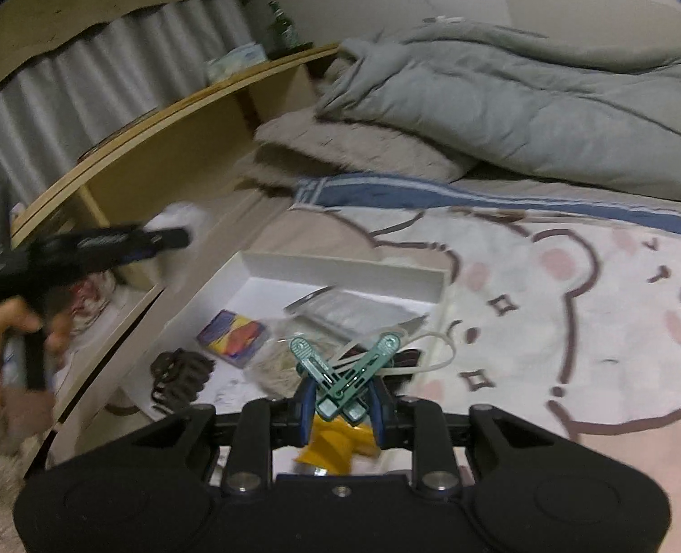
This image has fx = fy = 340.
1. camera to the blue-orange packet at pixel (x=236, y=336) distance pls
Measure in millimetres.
403
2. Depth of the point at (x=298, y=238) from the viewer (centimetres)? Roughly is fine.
56
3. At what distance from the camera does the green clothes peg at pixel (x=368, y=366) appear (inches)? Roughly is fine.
5
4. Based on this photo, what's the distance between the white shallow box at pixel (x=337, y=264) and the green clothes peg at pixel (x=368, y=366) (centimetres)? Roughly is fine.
31
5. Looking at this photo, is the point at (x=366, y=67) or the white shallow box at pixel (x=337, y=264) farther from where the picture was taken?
point at (x=366, y=67)
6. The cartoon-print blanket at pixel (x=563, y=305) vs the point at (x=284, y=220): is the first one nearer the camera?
Yes
